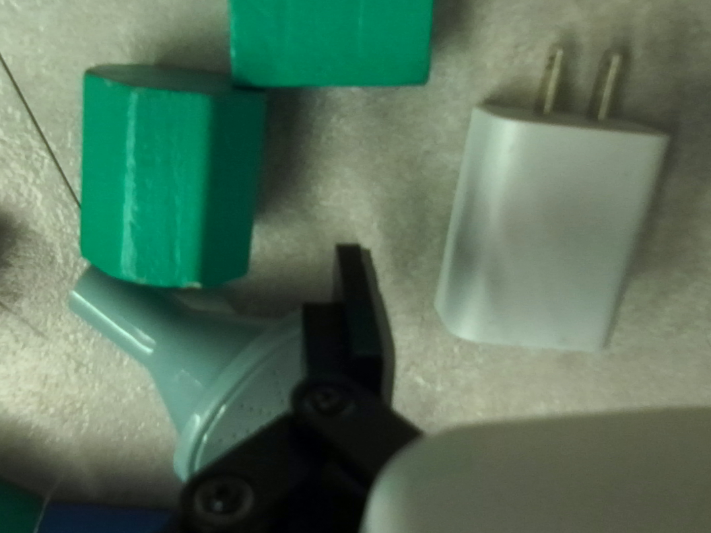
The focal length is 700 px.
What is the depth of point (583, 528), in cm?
6.9
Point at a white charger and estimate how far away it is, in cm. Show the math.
Location: (556, 226)
Endpoints: (459, 176), (646, 214)
Size in the image = √((646 - 459)² + (214 - 176)²) = 191 px
Actual size ≈ 4.2 cm
Distance from the camera = focal length · actual size / size in the image = 700 · 4.2 / 191 = 15.4 cm
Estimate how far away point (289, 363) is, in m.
0.160
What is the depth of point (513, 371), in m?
0.198
